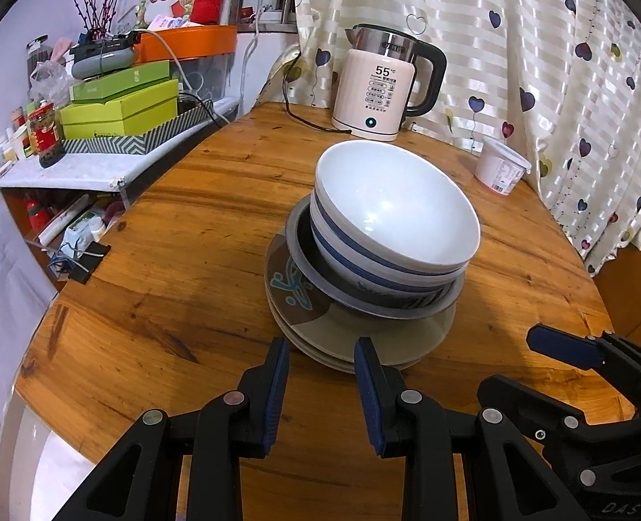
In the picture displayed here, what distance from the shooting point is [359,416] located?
156mm

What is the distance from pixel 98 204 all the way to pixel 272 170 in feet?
1.963

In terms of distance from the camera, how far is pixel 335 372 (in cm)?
17.7

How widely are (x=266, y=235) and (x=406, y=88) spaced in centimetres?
42.7

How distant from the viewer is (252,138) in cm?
42.3

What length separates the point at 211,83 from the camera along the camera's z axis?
1.802 ft

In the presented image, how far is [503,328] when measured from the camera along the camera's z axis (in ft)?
0.739

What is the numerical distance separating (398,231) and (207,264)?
0.162 meters

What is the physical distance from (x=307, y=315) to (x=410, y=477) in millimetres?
125

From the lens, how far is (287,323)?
163 mm

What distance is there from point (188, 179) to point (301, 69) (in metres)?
0.486

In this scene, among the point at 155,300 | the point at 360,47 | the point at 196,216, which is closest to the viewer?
the point at 155,300

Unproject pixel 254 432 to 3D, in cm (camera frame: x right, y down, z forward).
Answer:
(-1.9, 4.8, 6.5)

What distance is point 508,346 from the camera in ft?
0.688

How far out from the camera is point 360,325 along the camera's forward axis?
0.172m

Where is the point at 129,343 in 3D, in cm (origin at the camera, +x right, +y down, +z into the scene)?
(-14.3, 6.0, 16.1)

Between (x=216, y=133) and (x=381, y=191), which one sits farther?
(x=216, y=133)

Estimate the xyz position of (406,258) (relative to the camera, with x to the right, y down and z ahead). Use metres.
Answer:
(0.041, -0.001, 0.125)

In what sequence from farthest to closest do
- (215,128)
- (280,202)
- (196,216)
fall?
(215,128) → (280,202) → (196,216)

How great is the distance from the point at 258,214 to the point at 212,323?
0.443ft

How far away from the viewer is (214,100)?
594 mm

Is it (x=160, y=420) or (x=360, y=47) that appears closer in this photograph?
(x=160, y=420)

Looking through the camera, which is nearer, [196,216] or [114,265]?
[114,265]
